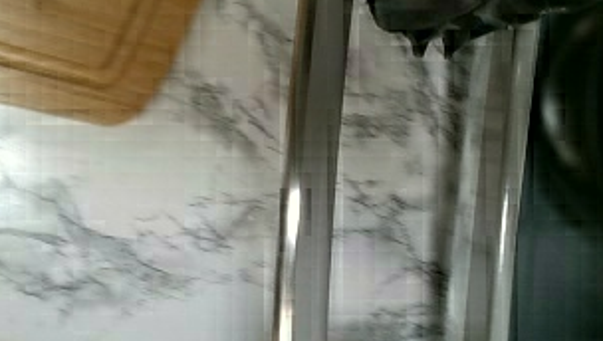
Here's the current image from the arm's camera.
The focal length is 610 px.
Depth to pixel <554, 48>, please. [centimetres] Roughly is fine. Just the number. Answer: 31
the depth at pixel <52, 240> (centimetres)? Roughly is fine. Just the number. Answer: 29
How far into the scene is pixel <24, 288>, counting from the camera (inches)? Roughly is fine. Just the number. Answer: 11
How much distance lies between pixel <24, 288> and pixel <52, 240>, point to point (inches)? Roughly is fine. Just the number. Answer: 1
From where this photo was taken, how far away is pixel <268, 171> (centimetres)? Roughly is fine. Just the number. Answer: 32
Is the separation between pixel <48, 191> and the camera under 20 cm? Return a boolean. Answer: False
